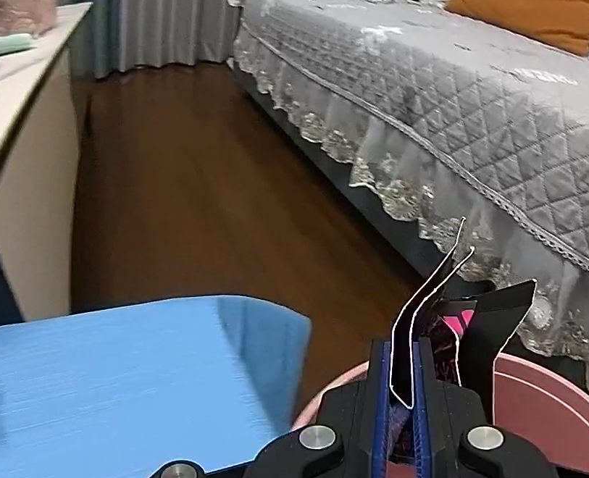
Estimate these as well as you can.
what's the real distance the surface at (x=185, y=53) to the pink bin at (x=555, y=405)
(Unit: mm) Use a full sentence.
The actual distance between the surface at (x=185, y=53) and the pink bin at (x=555, y=405) is close to 2060 millimetres.
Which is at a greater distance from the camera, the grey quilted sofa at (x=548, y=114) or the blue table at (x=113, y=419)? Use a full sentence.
Depth comparison of the grey quilted sofa at (x=548, y=114) and the blue table at (x=113, y=419): the farther is the grey quilted sofa.
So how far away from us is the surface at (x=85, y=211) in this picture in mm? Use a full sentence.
The range from the camera to the surface at (x=85, y=211) is 938 millimetres.
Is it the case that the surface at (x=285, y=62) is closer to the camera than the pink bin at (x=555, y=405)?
No.
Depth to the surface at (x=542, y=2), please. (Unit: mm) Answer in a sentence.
The distance from the camera to the surface at (x=542, y=2) comes out to 894 millimetres.
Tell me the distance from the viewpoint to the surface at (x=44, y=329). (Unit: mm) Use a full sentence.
The picture puts the surface at (x=44, y=329) at a depth of 261 millimetres.
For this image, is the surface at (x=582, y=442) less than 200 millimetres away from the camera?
No.
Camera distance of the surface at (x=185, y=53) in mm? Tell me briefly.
The scene depth at the surface at (x=185, y=53) is 1934 millimetres.
